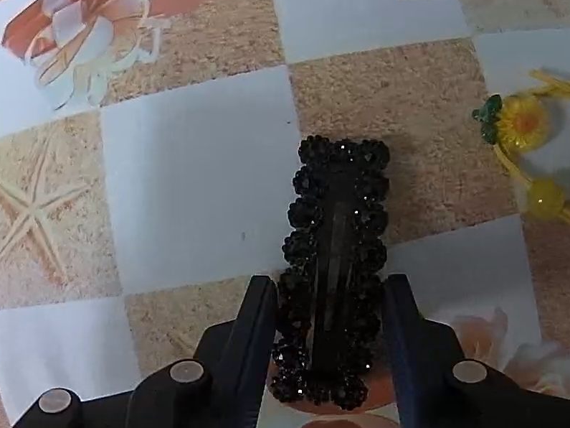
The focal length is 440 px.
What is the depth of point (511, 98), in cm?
14.0
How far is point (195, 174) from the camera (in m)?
0.135
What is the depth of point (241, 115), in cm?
13.9
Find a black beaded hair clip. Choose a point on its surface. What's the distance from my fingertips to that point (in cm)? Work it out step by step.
Where the fingertips would meet: at (329, 289), depth ≈ 13.1 cm
Black beaded hair clip: at (330, 287), depth ≈ 12.0 cm
Forward = object depth - fingertip depth = 12.0 - 13.1 = -1.1 cm
Right of the fingertips ≈ 0.0 cm
Down from the fingertips ≈ -0.3 cm
Total distance = sqrt(forward^2 + right^2 + down^2) = sqrt((-1.1)^2 + 0.0^2 + (-0.3)^2) = 1.1 cm
